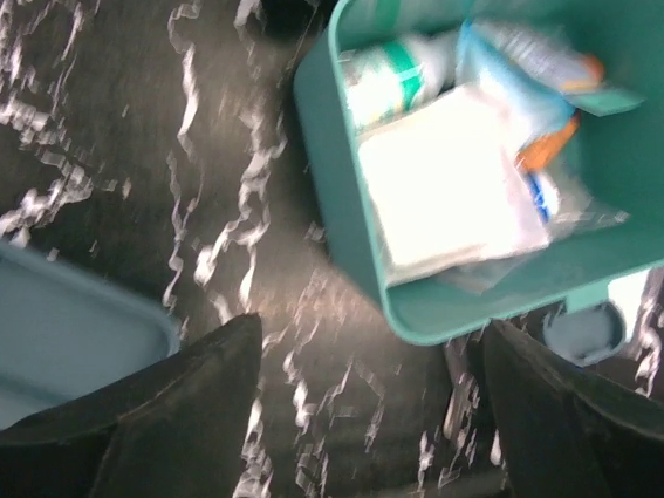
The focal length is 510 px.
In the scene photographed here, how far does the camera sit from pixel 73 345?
31.4cm

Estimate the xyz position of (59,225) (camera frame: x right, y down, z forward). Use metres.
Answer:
(-0.156, -0.013, 0.305)

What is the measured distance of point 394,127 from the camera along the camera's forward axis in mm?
283

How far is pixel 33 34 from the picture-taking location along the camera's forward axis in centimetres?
28.9

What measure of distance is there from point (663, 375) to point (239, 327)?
451 mm

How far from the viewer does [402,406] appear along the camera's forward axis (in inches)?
14.65

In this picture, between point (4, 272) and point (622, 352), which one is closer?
point (4, 272)

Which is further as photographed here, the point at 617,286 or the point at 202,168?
the point at 617,286

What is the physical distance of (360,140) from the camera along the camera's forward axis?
0.948ft

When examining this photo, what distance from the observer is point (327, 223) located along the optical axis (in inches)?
12.41

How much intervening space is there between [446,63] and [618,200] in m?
0.150

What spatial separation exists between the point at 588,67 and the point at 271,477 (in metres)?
0.341

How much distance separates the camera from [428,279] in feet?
0.974

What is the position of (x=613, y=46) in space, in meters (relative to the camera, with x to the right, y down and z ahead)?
(0.182, -0.131, 0.314)

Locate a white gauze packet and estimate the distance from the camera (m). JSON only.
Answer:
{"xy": [447, 179], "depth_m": 0.282}

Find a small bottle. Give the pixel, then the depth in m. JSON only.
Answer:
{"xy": [395, 74], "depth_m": 0.288}

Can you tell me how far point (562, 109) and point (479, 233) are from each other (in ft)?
0.321

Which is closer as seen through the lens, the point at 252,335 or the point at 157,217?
the point at 252,335

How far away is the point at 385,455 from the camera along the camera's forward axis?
0.376 metres
